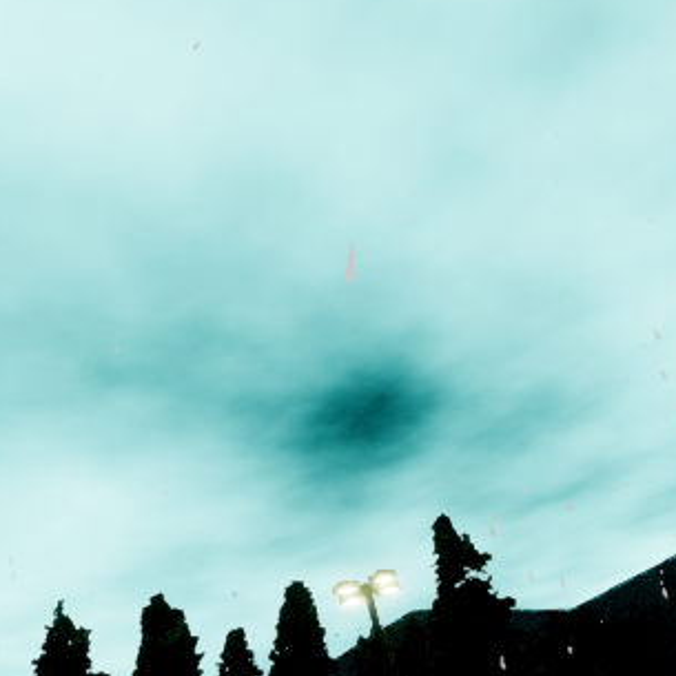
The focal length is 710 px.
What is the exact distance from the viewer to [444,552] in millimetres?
33082

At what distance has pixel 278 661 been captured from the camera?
37403 millimetres

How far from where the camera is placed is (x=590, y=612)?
2188 inches

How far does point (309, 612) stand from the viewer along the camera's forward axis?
39433mm

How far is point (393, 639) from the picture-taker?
160 feet
